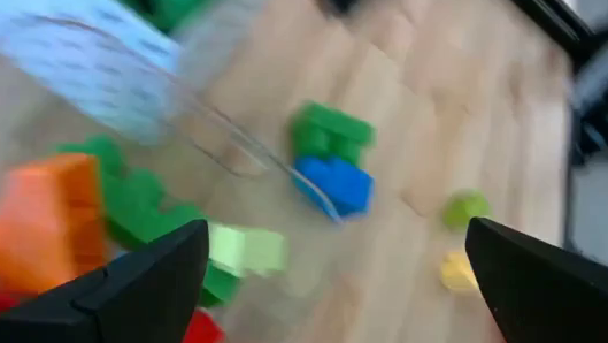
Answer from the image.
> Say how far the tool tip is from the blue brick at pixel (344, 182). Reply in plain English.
Distance from the fingertips to the blue brick at pixel (344, 182): 0.176 m.
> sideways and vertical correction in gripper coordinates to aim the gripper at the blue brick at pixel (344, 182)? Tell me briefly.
It's 0.017 m right and 0.052 m down.
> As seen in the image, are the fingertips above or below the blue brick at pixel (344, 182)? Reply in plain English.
The fingertips appear below the blue brick at pixel (344, 182) in the image.
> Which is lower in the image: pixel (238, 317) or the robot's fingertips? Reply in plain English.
Pixel (238, 317) is lower in the image.
